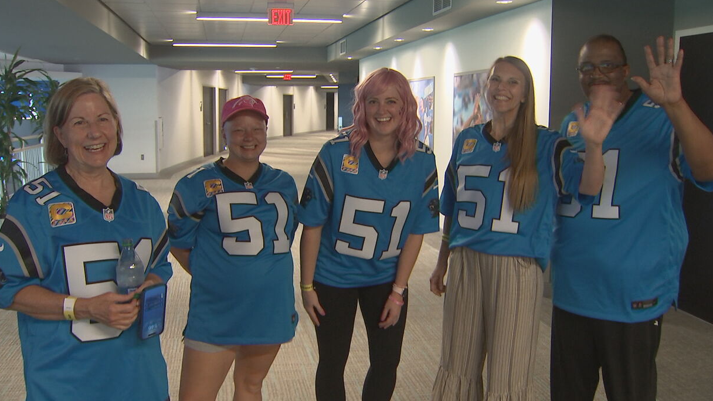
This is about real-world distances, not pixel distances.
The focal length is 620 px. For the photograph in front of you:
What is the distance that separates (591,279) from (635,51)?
4.00 m

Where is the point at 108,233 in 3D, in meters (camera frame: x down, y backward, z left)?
(0.09, -1.79, 0.72)

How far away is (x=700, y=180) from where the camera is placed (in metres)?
2.15

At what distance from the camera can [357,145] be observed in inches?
96.3

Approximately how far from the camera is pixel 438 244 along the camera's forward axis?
758cm

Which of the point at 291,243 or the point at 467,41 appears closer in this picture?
the point at 291,243

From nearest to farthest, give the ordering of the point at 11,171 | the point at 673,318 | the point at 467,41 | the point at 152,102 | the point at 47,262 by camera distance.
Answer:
the point at 47,262, the point at 673,318, the point at 11,171, the point at 467,41, the point at 152,102

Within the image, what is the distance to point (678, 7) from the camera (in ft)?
18.0

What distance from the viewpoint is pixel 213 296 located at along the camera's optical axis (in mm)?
2371

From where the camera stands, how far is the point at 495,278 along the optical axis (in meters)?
2.34

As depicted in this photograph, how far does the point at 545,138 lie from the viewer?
93.1 inches

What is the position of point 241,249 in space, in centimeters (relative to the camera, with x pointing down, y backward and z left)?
(18, -234, 43)

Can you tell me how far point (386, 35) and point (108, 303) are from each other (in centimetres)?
820

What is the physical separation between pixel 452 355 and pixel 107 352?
4.29ft

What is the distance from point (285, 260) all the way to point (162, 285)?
2.21 ft

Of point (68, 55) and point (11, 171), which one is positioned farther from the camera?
point (68, 55)

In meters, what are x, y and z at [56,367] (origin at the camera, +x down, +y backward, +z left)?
(0.47, -1.72, 0.84)

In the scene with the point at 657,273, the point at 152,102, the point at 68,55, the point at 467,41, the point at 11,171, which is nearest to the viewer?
the point at 657,273

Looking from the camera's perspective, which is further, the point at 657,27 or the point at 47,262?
the point at 657,27

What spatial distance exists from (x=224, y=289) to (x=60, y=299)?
750mm

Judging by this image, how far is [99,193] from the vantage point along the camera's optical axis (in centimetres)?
184

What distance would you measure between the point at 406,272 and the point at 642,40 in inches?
165

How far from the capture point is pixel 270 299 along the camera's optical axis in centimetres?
239
